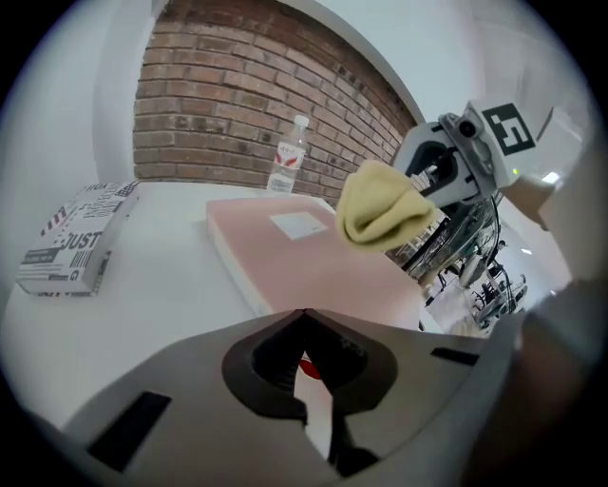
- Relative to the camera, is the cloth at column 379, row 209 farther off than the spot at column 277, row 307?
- no
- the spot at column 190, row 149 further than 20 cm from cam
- yes
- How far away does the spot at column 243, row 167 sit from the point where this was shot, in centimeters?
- around 53.6 cm
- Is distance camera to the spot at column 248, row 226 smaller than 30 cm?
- yes
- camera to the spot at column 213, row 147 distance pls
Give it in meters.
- around 0.427 m
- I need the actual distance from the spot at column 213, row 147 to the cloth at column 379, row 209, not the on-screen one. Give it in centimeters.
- around 60.5 cm
